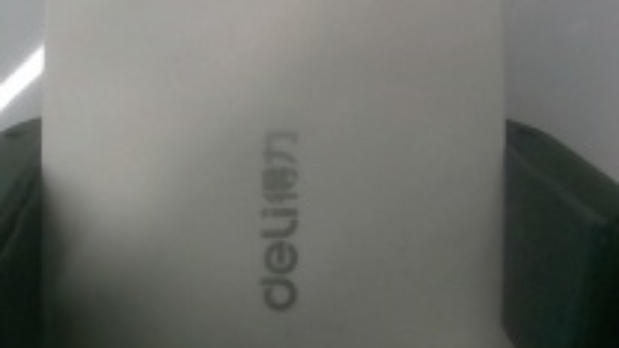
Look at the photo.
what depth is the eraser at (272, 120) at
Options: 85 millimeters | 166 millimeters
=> 85 millimeters
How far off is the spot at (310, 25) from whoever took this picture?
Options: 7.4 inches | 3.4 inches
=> 3.4 inches
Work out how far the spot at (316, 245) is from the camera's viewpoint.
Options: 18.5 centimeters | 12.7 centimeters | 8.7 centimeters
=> 8.7 centimeters
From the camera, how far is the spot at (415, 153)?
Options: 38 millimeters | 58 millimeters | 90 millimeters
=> 90 millimeters
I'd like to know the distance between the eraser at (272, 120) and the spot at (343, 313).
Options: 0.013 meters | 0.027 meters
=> 0.027 meters
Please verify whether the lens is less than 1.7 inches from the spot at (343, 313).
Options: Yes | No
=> No
